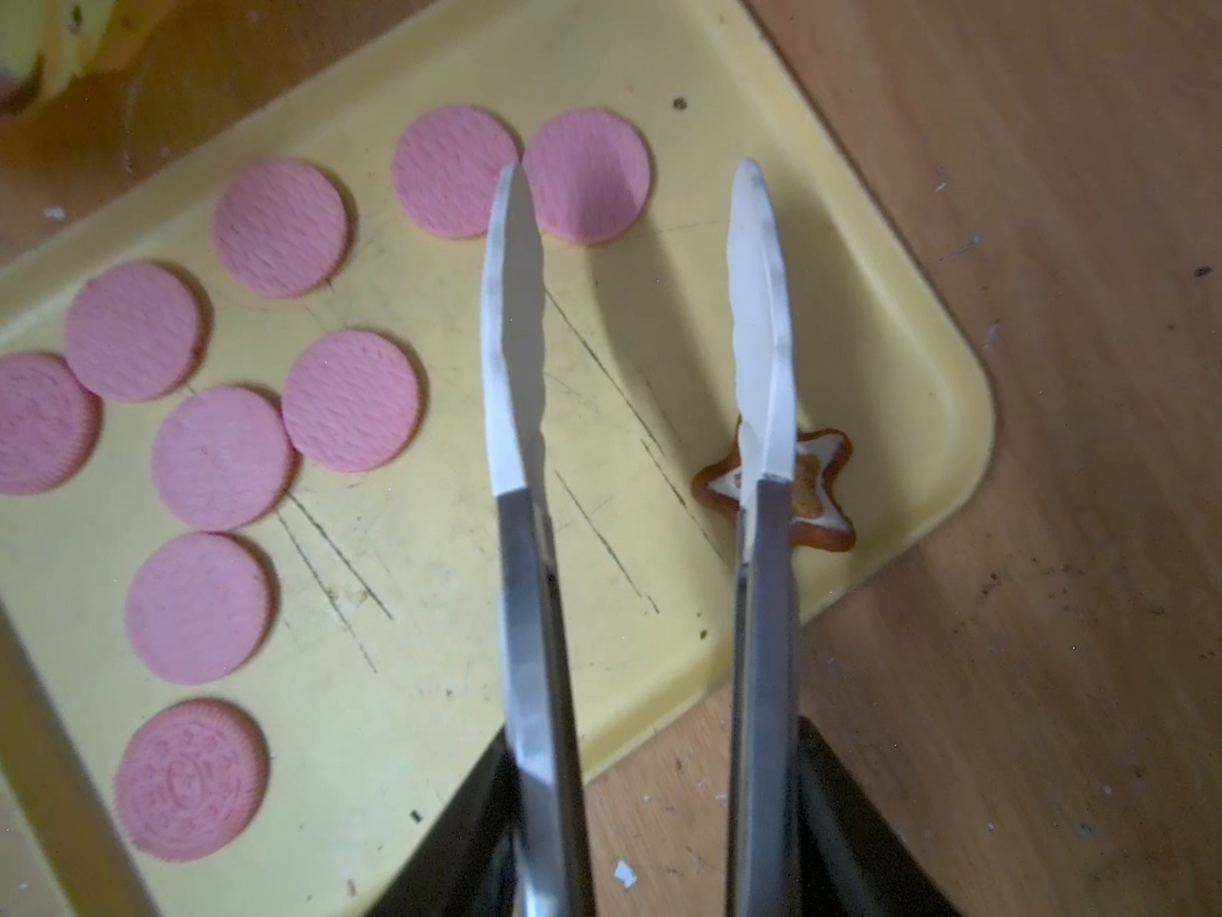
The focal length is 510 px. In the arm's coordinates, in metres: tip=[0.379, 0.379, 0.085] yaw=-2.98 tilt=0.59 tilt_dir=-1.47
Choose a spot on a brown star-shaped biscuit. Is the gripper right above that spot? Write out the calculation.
Brown star-shaped biscuit: at (824, 529)
Going straight down, the gripper lands at: (636, 653)
Offset right in the picture ≈ 0.058 m
Offset up in the picture ≈ 0.037 m
Picture right, in the arm's axes = (cos(yaw), sin(yaw)) = (cos(-2.98), sin(-2.98)) = (-0.987, -0.161)
Picture up, in the arm's axes = (-sin(yaw), cos(yaw)) = (0.161, -0.987)
Move = offset right × picture right + offset up × picture up = 0.058 × (-0.987, -0.161) + 0.037 × (0.161, -0.987) = (-0.051, -0.046) m
Target = tip + move = (0.379, 0.379) + (-0.051, -0.046) = (0.328, 0.333) m
Length of the move = √((-0.051)² + (-0.046)²) = 0.069 m
Lined up (within 0.02 m)? 0.069 ≥ 0.02, so no
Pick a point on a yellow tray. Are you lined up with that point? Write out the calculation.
Yellow tray: at (376, 701)
Going straight down, the gripper lands at: (636, 653)
Offset right in the picture ≈ -0.081 m
Offset up in the picture ≈ -0.014 m
Picture right, in the arm's axes = (cos(yaw), sin(yaw)) = (cos(-2.98), sin(-2.98)) = (-0.987, -0.161)
Picture up, in the arm's axes = (-sin(yaw), cos(yaw)) = (0.161, -0.987)
Move = offset right × picture right + offset up × picture up = -0.081 × (-0.987, -0.161) + (-0.014) × (0.161, -0.987) = (0.078, 0.027) m
Target = tip + move = (0.379, 0.379) + (0.078, 0.027) = (0.457, 0.406) m
Length of the move = √(0.078² + 0.027²) = 0.083 m
Lined up (within 0.02 m)? 0.083 ≥ 0.02, so no
